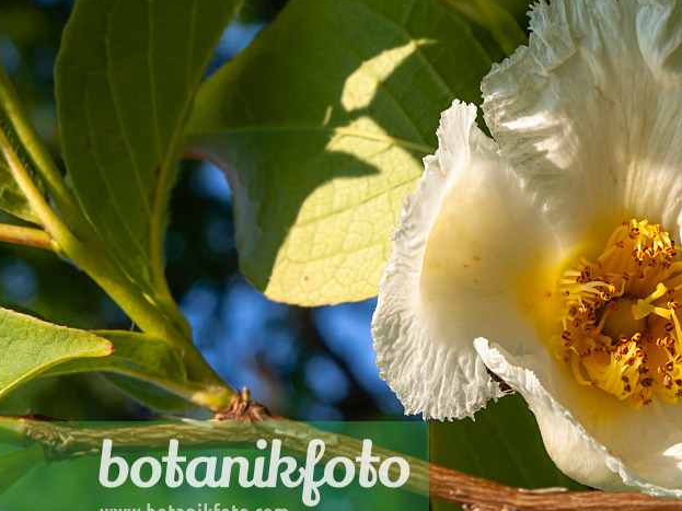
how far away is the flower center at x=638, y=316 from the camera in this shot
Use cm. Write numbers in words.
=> Eighteen centimetres.
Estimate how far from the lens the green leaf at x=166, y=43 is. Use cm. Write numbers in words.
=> Eighteen centimetres.
